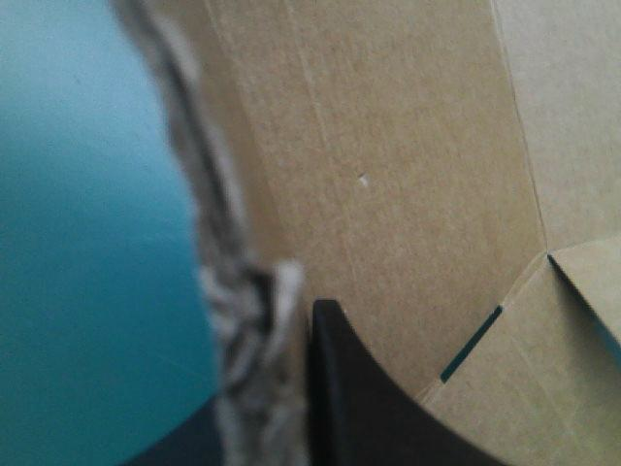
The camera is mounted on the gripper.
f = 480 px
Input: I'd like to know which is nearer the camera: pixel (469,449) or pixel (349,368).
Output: pixel (469,449)
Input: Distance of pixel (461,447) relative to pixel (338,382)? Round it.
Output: 2 cm
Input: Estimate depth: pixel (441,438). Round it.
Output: 6 cm
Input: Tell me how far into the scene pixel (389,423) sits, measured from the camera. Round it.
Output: 7 cm
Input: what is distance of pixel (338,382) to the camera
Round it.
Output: 8 cm
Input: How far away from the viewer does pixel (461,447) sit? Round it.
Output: 6 cm
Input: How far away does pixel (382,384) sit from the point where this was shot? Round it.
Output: 8 cm
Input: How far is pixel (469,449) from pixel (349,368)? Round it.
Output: 3 cm
